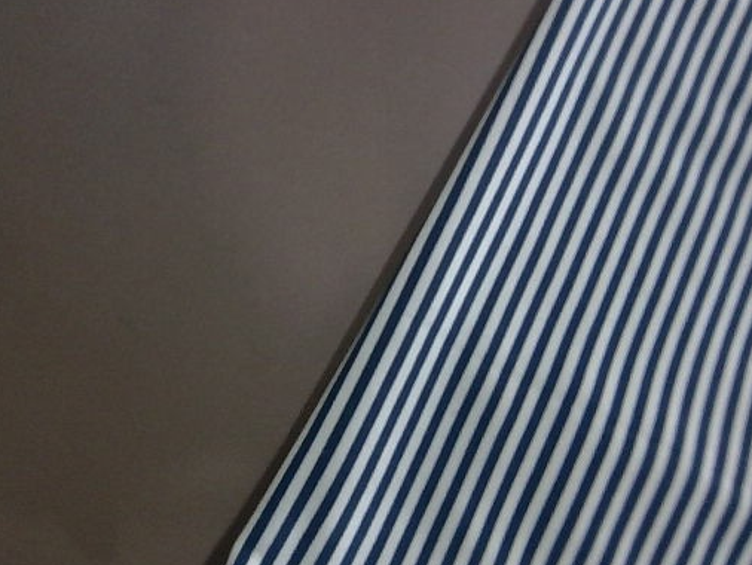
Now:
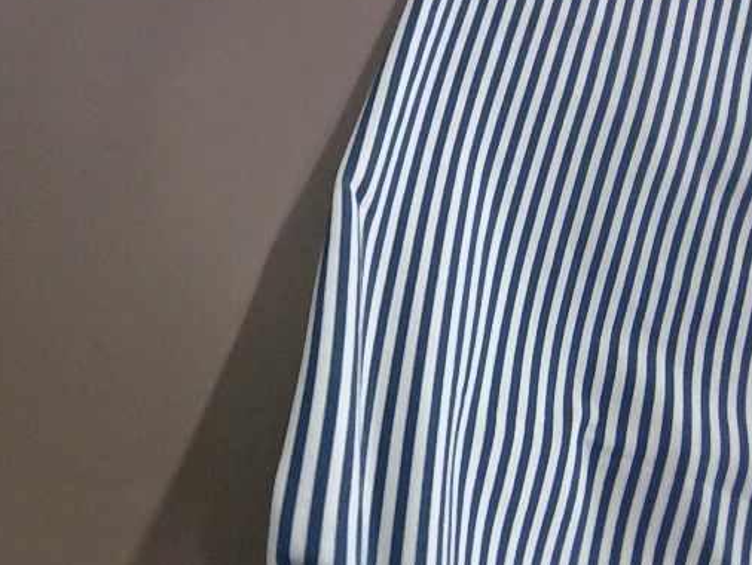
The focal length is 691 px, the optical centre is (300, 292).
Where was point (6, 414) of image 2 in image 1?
out of view
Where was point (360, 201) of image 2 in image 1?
moved
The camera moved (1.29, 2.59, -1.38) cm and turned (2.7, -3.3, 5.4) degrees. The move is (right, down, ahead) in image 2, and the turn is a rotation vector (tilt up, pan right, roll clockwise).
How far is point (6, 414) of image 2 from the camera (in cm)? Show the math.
Match in image 1: out of view, so can't triangulate
Depth by eye ≈ 21.5 cm
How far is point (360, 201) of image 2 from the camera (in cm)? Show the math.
Match in image 1: it moved, so can't triangulate
Depth by eye ≈ 22.9 cm
